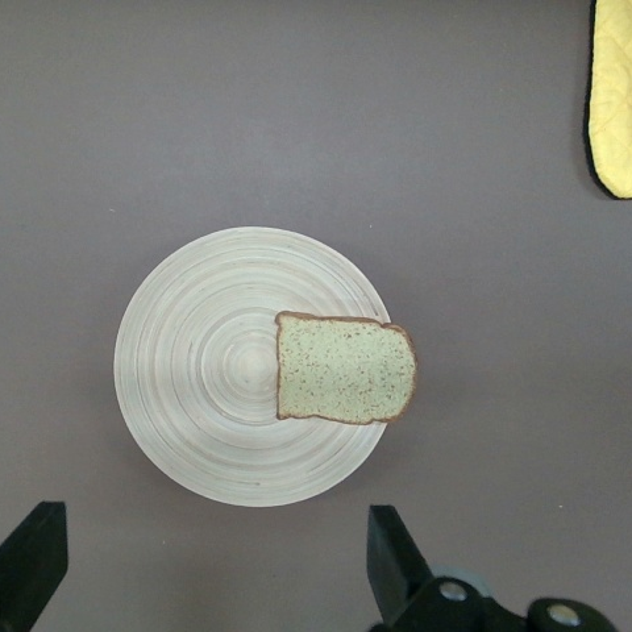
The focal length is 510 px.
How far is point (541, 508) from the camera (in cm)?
57.2
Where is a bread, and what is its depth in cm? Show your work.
Pixel: (348, 369)
Endpoints: (278, 365), (416, 373)
Span in pixels = sqrt((416 - 278)**2 + (373 - 365)**2) = 138 px
Physical span ~ 13.9 cm
Depth = focal length * physical span / span in pixels = 510 * 13.9 / 138 = 51.4 cm
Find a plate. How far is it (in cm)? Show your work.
Pixel: (196, 342)
Endpoints: (244, 504), (257, 227)
Span in pixels = sqrt((257 - 244)**2 + (504 - 227)**2) = 277 px
Physical span ~ 29.9 cm
Depth = focal length * physical span / span in pixels = 510 * 29.9 / 277 = 55.1 cm
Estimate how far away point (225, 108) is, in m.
0.538
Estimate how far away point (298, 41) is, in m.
0.526
